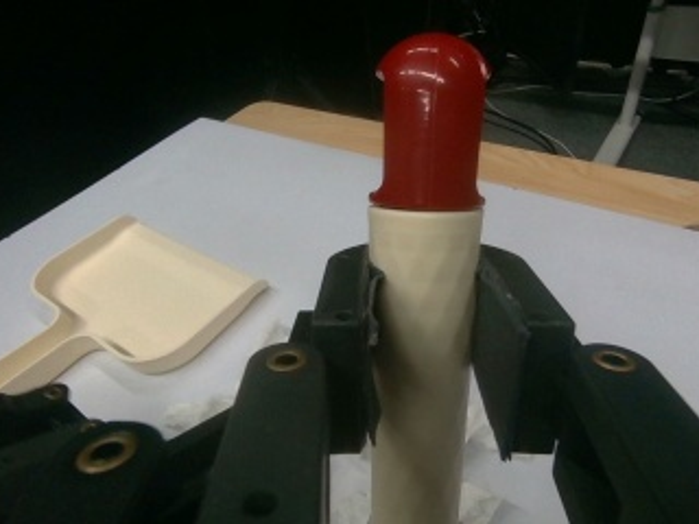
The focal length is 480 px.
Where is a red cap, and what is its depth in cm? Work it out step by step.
Position in the image: (431, 121)
Edge pixels: (425, 210), (434, 34)
Apparent size = √((434 - 425)² + (210 - 34)²) = 176 px
Real size ≈ 3.1 cm
Depth = focal length × real size / apparent size = 480 × 3.1 / 176 = 8.5 cm
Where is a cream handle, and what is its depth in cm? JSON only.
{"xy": [424, 271], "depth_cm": 8.9}
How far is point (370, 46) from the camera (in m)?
1.600
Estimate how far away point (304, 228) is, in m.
0.401
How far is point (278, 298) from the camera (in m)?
0.344
